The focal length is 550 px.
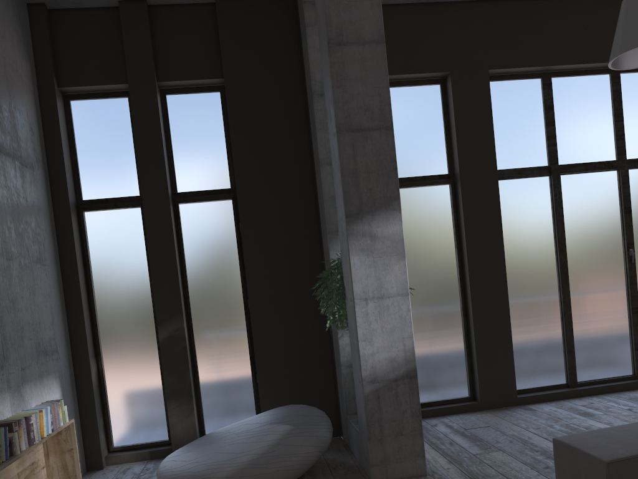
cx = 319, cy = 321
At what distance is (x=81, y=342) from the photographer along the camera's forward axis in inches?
238

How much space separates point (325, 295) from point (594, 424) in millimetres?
3237

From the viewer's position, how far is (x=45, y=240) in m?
5.65

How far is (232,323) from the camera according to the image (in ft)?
21.6

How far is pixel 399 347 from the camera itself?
4.78 m

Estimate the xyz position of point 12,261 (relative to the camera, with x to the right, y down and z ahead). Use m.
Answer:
(-2.69, -0.53, 4.79)

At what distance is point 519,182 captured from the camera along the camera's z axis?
282 inches

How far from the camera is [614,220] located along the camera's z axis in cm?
735

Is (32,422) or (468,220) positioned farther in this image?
(468,220)

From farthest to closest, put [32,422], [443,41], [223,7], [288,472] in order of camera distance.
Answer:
[443,41], [223,7], [288,472], [32,422]

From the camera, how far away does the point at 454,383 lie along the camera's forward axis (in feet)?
23.5

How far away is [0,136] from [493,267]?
5.54 m

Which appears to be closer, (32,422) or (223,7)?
(32,422)

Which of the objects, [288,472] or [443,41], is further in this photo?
[443,41]

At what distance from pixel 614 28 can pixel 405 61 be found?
9.25 feet

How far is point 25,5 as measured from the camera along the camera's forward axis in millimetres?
5831

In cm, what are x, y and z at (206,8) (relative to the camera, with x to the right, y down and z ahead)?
(-128, -356, 622)

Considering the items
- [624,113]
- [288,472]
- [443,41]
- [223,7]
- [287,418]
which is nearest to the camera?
[288,472]

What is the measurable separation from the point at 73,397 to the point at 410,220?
4.52 metres

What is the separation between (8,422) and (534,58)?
23.2ft

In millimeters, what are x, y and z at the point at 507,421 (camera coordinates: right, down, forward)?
(2188, 1160, 6343)

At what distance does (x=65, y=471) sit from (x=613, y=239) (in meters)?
7.16

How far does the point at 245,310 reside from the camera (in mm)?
6529
